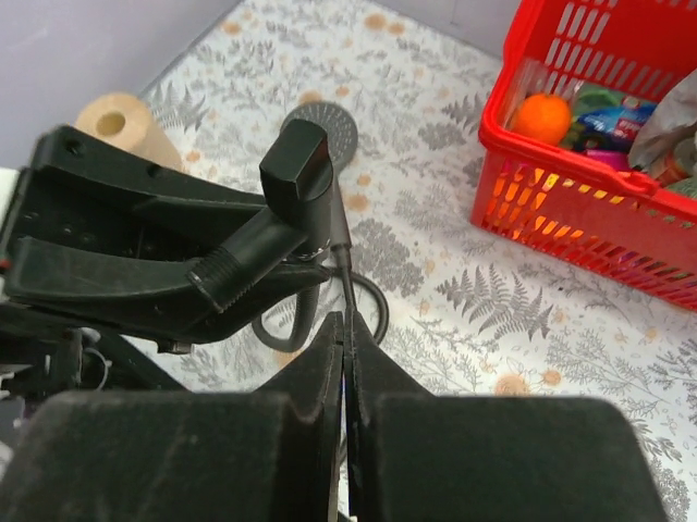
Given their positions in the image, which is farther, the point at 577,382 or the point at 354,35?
the point at 354,35

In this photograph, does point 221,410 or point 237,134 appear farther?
point 237,134

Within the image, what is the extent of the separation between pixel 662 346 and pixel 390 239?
0.380 metres

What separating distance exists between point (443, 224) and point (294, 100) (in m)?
0.323

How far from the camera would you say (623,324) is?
1.833 feet

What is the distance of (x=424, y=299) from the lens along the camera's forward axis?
58.3cm

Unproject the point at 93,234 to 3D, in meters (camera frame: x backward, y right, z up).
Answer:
(-0.189, -0.114, 0.014)

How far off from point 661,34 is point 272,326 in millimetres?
616

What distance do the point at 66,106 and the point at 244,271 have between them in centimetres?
70.8

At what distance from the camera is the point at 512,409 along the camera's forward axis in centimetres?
3.4

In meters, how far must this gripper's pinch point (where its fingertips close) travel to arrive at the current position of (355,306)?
0.417

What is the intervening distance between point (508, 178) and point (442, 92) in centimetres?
30.7

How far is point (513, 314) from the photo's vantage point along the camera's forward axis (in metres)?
0.570

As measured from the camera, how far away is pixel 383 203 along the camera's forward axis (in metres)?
0.634

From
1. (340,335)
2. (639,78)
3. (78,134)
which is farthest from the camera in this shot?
(639,78)

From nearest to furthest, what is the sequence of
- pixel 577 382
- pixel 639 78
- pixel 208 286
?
1. pixel 208 286
2. pixel 577 382
3. pixel 639 78

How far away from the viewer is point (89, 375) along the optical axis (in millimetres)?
530

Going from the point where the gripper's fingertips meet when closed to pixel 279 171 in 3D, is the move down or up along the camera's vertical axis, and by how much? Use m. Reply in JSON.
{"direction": "up", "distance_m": 0.049}

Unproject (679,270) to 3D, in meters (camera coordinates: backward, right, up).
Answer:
(-0.474, 0.370, -0.005)

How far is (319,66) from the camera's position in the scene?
0.726 meters

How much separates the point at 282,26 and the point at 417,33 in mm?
241

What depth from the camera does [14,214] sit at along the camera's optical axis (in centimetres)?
16.7

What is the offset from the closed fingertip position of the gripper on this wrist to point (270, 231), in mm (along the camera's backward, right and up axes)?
(-11, -28, 32)

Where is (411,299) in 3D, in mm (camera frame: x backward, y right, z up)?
(-584, 85, -46)

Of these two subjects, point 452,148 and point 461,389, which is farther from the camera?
point 452,148

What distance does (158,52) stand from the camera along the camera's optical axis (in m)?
0.761

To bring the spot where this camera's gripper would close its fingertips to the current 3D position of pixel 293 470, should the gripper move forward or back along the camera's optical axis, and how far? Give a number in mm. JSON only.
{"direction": "back", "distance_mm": 104}
